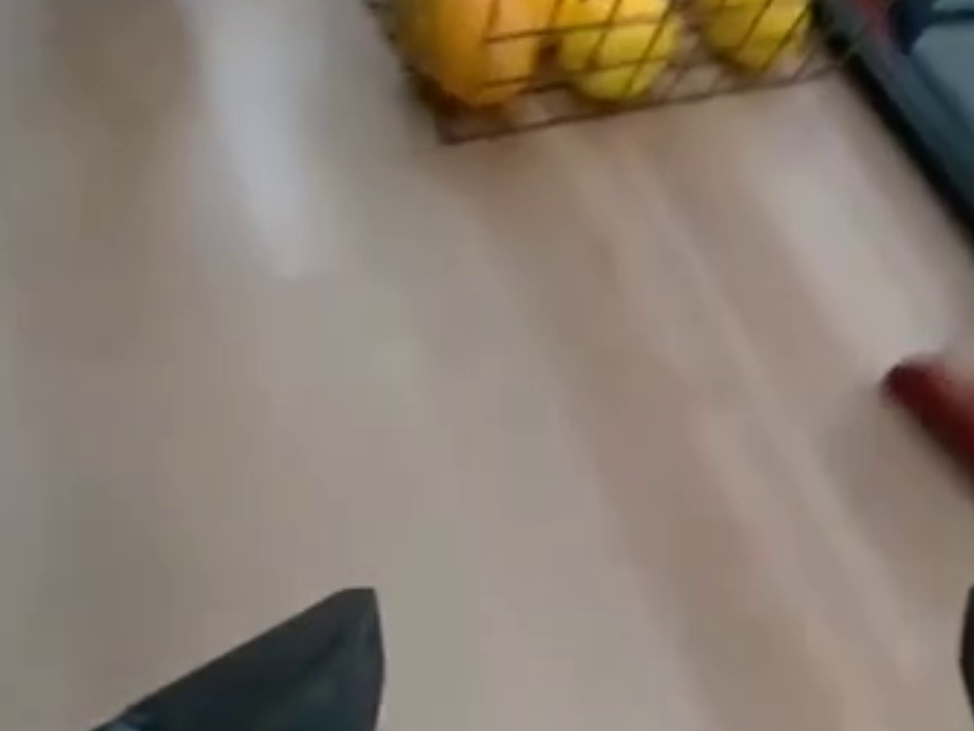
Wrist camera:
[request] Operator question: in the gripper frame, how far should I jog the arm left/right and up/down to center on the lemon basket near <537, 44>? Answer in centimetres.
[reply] left: 3 cm, up: 9 cm
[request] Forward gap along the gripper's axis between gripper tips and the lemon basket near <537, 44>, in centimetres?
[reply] 38 cm
